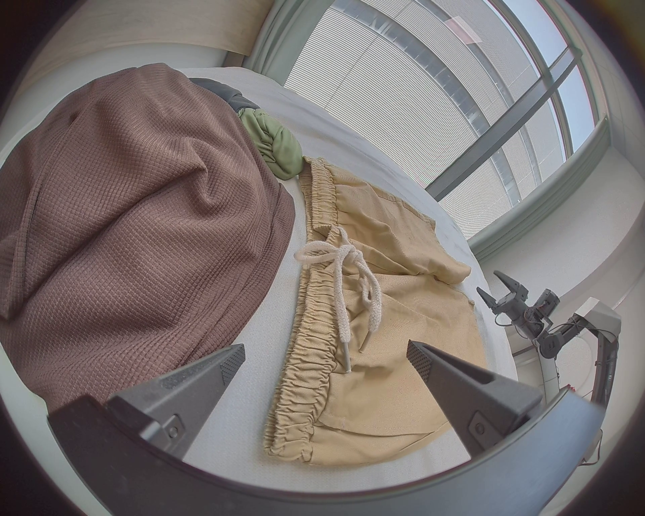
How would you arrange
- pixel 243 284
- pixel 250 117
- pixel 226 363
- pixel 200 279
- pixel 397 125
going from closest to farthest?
pixel 226 363, pixel 200 279, pixel 243 284, pixel 250 117, pixel 397 125

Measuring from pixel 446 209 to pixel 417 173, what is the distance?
16.26 inches

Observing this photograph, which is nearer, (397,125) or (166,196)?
(166,196)

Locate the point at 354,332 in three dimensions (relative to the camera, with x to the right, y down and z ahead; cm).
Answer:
(2.7, 6.1, 13.6)

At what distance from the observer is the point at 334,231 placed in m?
0.175

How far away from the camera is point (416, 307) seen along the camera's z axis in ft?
0.689

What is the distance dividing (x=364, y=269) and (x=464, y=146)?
1.602 metres

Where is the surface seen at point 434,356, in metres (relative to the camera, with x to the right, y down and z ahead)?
(0.053, 0.046, 0.067)

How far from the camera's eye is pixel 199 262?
92 mm

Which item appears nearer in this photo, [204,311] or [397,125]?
[204,311]

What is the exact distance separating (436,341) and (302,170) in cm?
31.2

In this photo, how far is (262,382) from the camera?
0.307ft

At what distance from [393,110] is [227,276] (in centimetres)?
135.4

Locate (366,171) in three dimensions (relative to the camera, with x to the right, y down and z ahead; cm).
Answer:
(11.8, -23.4, 42.8)

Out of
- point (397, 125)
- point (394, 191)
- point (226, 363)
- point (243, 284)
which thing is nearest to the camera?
point (226, 363)

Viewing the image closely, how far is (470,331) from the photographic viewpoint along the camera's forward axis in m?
0.305

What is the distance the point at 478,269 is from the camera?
84.3 cm

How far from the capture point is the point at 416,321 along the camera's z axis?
19.7 centimetres

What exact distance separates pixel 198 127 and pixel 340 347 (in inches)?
8.40

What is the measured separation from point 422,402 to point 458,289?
332 millimetres

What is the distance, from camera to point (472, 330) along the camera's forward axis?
315mm

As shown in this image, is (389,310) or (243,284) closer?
(243,284)

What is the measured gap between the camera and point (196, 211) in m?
0.097
